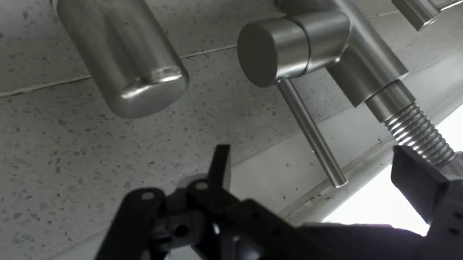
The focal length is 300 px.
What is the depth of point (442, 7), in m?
0.332
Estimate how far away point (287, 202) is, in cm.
23.5
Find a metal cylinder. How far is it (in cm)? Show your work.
Location: (132, 62)
Opposite edges: (83, 59), (155, 18)
Size in the image = sqrt((155 - 83)^2 + (59 - 18)^2) = 83 px
True size: about 4.0 cm
Distance = focal length * true size / size in the image = 300 * 4.0 / 83 = 14.5 cm
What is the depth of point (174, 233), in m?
0.114
